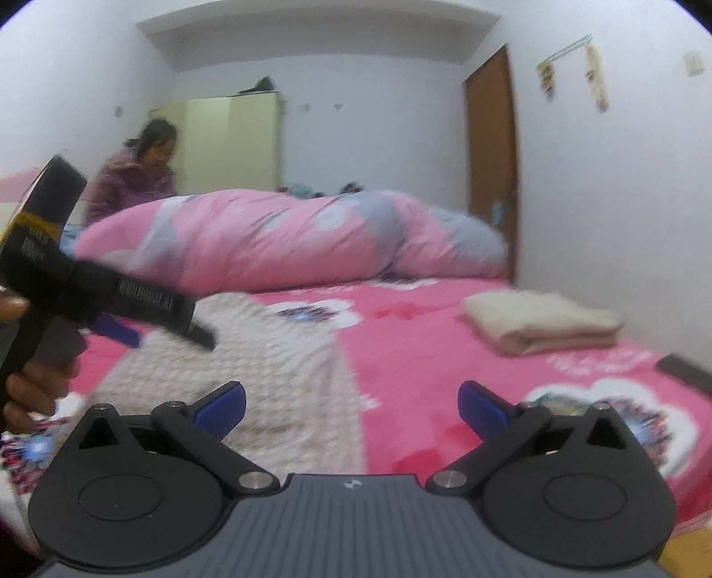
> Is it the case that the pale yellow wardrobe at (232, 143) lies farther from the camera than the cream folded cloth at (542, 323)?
yes
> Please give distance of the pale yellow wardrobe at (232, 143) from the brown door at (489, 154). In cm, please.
187.2
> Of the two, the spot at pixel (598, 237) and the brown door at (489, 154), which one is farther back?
brown door at (489, 154)
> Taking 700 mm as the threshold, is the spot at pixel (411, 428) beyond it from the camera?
no
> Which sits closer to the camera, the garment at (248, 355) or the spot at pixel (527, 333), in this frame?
garment at (248, 355)
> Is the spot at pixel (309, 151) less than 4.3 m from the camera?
yes
